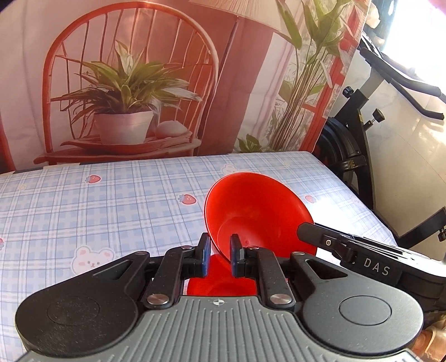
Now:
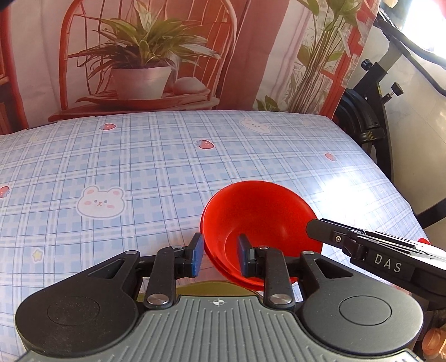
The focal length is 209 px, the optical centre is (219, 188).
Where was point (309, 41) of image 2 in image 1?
[291, 76]
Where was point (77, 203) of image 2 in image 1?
[72, 263]
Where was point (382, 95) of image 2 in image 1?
[364, 122]
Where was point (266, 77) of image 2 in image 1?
[247, 116]
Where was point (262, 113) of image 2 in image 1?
[243, 156]
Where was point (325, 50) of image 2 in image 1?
[307, 84]
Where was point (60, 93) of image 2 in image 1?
[45, 136]
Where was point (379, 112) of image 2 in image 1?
[360, 139]
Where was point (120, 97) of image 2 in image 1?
[103, 142]
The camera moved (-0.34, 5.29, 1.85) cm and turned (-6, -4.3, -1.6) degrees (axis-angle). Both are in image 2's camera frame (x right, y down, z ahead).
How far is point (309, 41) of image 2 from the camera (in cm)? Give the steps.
Same point in image 1: (291, 76)
Lens distortion: too large to triangulate
Depth ≈ 44.6 cm
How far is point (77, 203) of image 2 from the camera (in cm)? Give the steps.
Same point in image 1: (72, 263)
Lens distortion: too large to triangulate
Depth ≈ 21.8 cm
